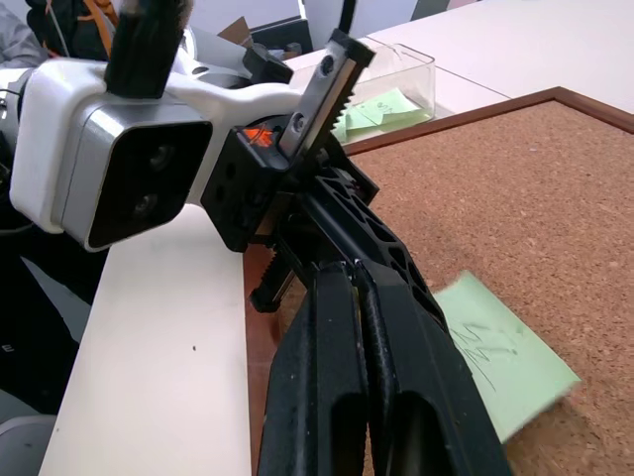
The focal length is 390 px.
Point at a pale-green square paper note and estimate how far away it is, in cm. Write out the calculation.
Position in the image: (500, 350)
Opposite edges: (445, 288), (541, 412)
Span in the image = sqrt((541 - 445)^2 + (412 - 288)^2) = 157 px
Real span ≈ 6.3 cm
Depth = focal length * real span / span in the image = 390 * 6.3 / 157 = 15.6 cm
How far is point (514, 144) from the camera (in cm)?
27.9
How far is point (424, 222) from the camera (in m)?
0.232
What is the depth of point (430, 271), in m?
0.200
